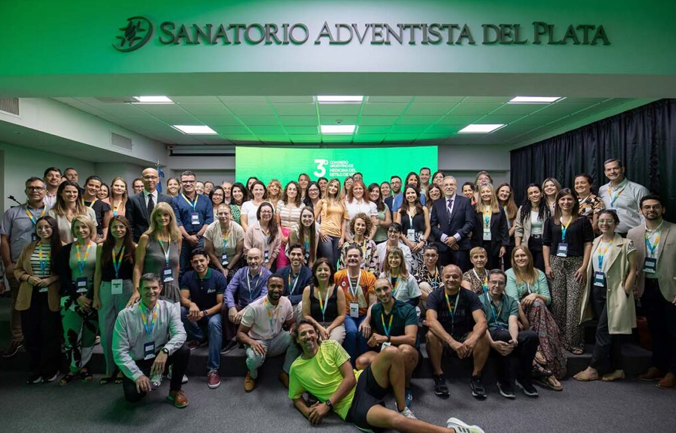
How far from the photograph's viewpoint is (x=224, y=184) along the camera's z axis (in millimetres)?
5175

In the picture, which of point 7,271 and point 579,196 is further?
point 579,196

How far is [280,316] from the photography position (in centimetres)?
315

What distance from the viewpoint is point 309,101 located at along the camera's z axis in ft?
17.6

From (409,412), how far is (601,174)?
5376 millimetres

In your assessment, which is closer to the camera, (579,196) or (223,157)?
(579,196)

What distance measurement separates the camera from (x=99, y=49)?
2.38 meters

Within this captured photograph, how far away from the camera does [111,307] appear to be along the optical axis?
116 inches

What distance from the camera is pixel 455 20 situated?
7.90 ft

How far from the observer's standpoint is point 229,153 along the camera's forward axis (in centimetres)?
892

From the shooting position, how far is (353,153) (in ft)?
26.9

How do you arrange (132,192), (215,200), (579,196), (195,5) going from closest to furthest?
(195,5), (579,196), (215,200), (132,192)

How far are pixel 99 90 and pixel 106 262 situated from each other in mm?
1471

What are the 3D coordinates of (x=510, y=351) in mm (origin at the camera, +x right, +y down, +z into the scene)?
(1503, 1181, 2970)

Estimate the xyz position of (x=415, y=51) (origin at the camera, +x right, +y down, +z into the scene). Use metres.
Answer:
(0.56, -1.20, 2.41)

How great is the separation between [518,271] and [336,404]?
2.23 meters

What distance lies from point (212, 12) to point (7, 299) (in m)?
5.76

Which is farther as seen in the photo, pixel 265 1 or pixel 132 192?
pixel 132 192

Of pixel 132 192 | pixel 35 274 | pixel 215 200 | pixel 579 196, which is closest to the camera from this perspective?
pixel 35 274

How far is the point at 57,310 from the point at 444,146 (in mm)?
8213

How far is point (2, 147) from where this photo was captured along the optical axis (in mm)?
5607

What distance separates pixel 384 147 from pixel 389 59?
19.8 ft

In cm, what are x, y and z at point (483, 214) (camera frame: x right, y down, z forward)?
(180, -2, 417)
